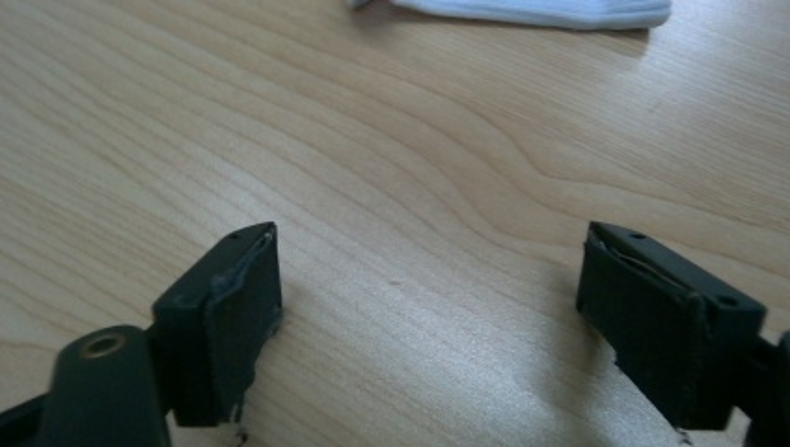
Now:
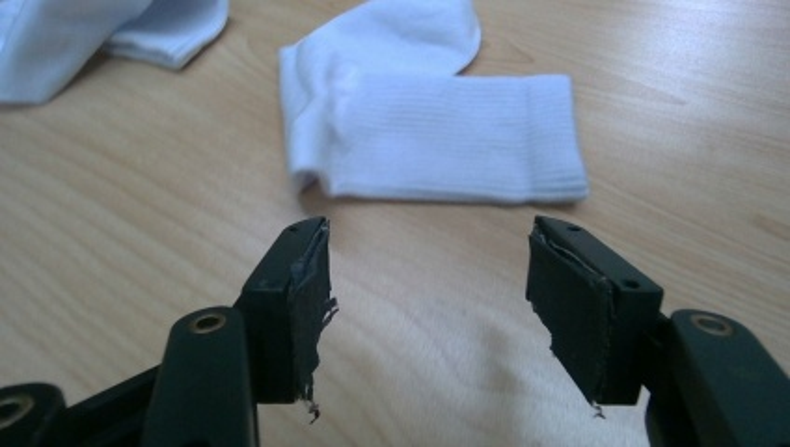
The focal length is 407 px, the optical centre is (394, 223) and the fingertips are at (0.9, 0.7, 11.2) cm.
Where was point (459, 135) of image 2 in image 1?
out of view
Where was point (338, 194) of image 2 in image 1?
[399, 5]
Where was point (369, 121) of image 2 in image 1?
out of view
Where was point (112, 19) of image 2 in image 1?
out of view
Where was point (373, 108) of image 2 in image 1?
out of view
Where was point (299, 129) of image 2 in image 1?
out of view
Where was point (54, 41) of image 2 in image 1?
out of view
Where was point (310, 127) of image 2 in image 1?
out of view
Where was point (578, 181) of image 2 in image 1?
[659, 1]
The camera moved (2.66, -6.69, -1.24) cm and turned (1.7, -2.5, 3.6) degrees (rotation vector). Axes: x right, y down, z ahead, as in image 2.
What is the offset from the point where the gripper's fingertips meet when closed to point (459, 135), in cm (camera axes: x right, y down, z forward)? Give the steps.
Same point in image 1: out of view, so can't triangulate
Depth ≈ 18.2 cm
Right of the camera = (x − centre x) × depth / focal length = (459 − 394) × 18.2 / 407 = 2.9 cm
Down from the camera = (y − centre y) × depth / focal length = (135 − 223) × 18.2 / 407 = -3.9 cm
From the fingertips = (right, down, depth) − fingertips = (2.9, -3.9, 18.2) − (0.9, 0.7, 11.2) = (2.0, -4.6, 7.0) cm
Between the fingers? no
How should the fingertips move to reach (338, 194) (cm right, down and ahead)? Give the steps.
Same point in image 1: (399, 5)
Lens distortion: small
Corrected for the turn = (399, 5) rotated by (-1.7, 2.5, -3.6) degrees = (403, 20)
Disparity in y = 20 − 194 = -174 px
Pixels from centre = 20 − 223 = -203 px
Depth = (focal length × move down − pixels from centre × move ahead) / disparity = (407 × (-6.69) − (-203) × (-1.24)) / (-174) = (-2722.83 − 251.72) / (-174) = -2974.55 / (-174) = 17.1 cm
Right of the camera = (x − centre x) × depth / focal length = (338 − 394) × 17.1 / 407 = -2.4 cm
Down from the camera = (y − centre y) × depth / focal length = (194 − 223) × 17.1 / 407 = -1.2 cm
From the fingertips = (right, down, depth) − fingertips = (-2.4, -1.2, 17.1) − (0.9, 0.7, 11.2) = (-3.3, -1.9, 5.9) cm
Between the fingers? no
